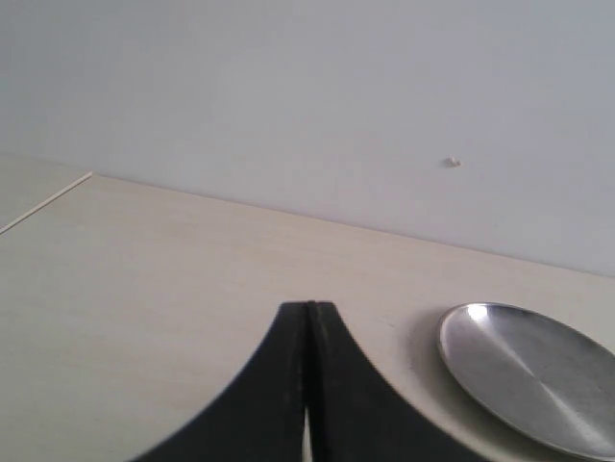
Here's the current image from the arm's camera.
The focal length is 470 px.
Q1. Can you measure point (561, 423) to point (306, 360) in inches?
A1. About 16.5 in.

Q2. Quick one: point (50, 415) or point (342, 128), which is farther out from the camera?
A2. Point (342, 128).

Q3. Where along the depth axis is point (15, 101), counting from the camera in inches?
A3. About 27.2 in.

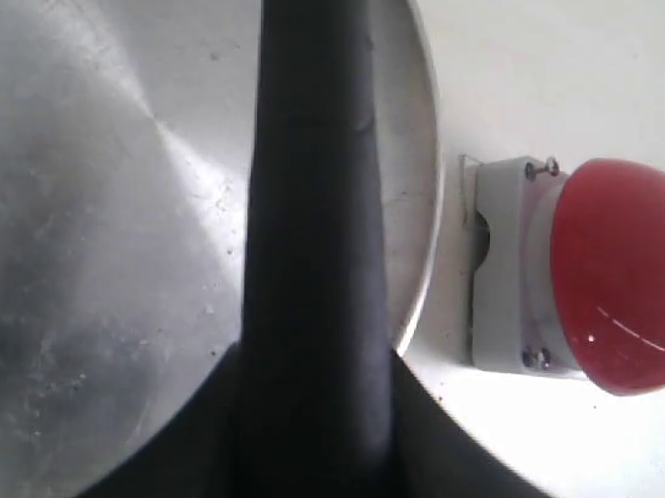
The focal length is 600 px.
Q4. Can you measure point (347, 389) to point (58, 213) in inches?
A4. About 3.8 in.

Q5. Quick one: point (467, 47) or point (58, 213), which is farther out from the camera?
A5. Point (467, 47).

Q6. Where along the depth axis is point (102, 124), counting from the camera in inches?
A6. About 5.8 in.

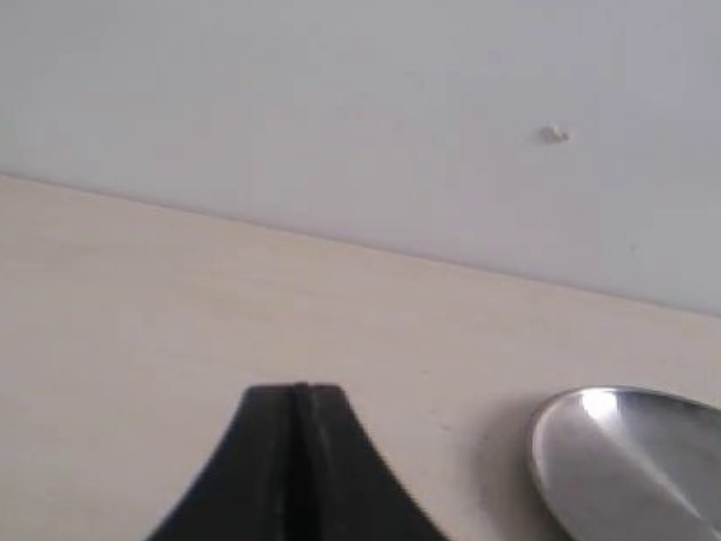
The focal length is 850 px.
Q7. Can you measure point (631, 180) to point (448, 47) in inches?
A7. About 7.1 in.

Q8. Quick one: point (194, 311) or point (631, 180), which is farther out from the camera?
A8. Point (631, 180).

Q9. Where along the depth axis is point (448, 47), counting from the camera in inches?
A9. About 24.9 in.

